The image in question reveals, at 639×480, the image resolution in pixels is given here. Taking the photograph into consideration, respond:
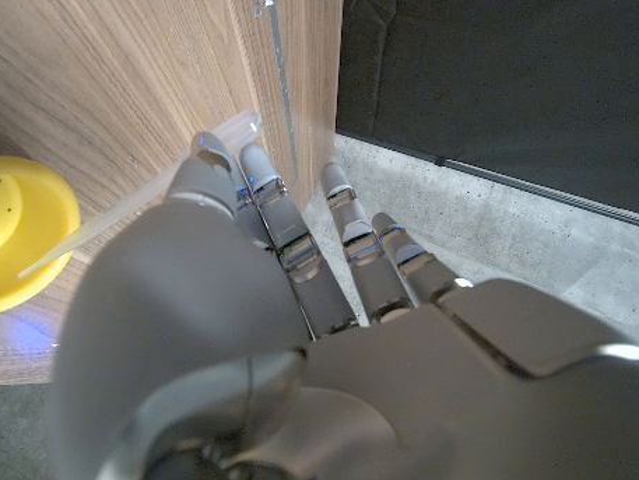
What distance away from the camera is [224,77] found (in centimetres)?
36.5

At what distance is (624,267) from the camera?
885 mm

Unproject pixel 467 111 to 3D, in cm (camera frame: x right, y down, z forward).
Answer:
(34.7, -27.8, 76.7)

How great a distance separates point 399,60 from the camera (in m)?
0.722

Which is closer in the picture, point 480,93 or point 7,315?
point 7,315

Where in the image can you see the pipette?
[83,241]

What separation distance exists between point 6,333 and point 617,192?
44.39 inches

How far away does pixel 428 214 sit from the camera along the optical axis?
0.963 meters

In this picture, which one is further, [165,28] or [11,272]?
[165,28]

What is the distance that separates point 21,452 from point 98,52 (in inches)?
42.55

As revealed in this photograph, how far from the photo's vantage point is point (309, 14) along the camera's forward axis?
0.515 m

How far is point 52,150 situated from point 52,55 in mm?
56

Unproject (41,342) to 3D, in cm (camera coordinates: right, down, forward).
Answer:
(-24.1, 8.1, 25.2)

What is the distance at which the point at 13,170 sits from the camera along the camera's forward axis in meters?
0.155

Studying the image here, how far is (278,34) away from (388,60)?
37.1cm

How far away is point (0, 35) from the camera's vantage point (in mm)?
163

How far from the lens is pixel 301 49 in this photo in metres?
0.534

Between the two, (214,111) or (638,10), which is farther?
(638,10)
